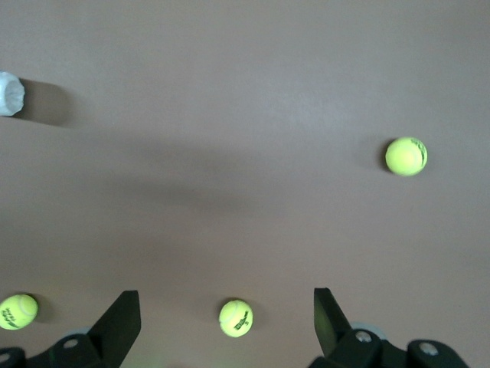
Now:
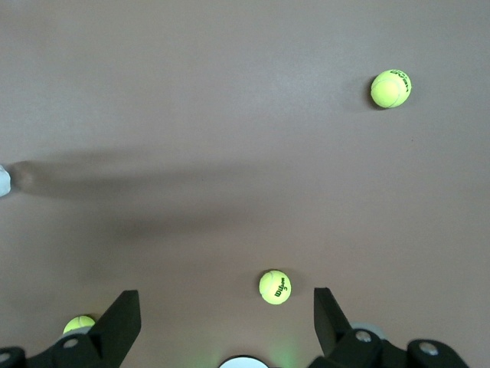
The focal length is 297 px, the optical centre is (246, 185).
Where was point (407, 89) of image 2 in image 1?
[422, 163]
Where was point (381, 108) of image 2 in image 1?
[392, 172]
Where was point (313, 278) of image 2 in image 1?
[277, 319]
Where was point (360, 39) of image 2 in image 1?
[390, 98]
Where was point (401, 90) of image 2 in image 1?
[417, 162]
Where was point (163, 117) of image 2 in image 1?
[171, 115]
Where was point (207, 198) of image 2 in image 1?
[193, 210]
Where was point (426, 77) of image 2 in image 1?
[442, 154]
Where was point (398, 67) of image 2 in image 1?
[419, 137]
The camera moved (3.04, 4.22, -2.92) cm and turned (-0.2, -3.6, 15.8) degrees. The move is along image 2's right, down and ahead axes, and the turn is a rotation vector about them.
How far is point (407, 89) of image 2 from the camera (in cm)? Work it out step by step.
Same point in image 1: (422, 163)
Lens distortion: small
Without the rotation = (422, 163) rotated by (0.2, 3.6, -15.8) degrees = (435, 109)
Shift in x = 435 - 407 = 28 px
Pixels from centre = 435 - 246 = 189 px
Depth = (focal length * move right - pixels from centre * move ahead) / shift = (297 * 3.04 - 189 * (-2.92)) / 28 = (902.88 - (-551.88)) / 28 = 1454.76 / 28 = 52.0 cm
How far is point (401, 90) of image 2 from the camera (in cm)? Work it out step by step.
Same point in image 1: (417, 162)
Lens distortion: small
Without the rotation = (417, 162) rotated by (0.2, 3.6, -15.8) degrees = (429, 110)
Shift in x = 429 - 401 = 28 px
Pixels from centre = 429 - 246 = 183 px
Depth = (focal length * move right - pixels from centre * move ahead) / shift = (297 * 3.04 - 183 * (-2.92)) / 28 = (902.88 - (-534.36)) / 28 = 1437.24 / 28 = 51.3 cm
